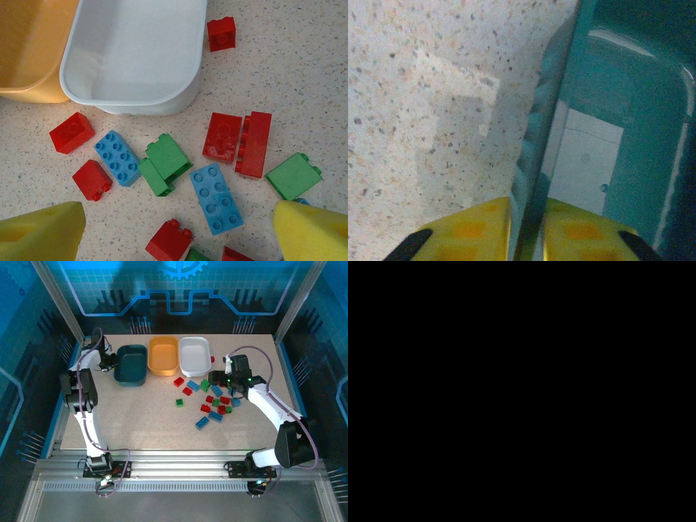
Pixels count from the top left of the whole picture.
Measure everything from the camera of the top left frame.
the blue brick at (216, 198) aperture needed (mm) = 32
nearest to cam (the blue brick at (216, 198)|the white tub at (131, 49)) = blue brick
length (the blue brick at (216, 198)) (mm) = 63
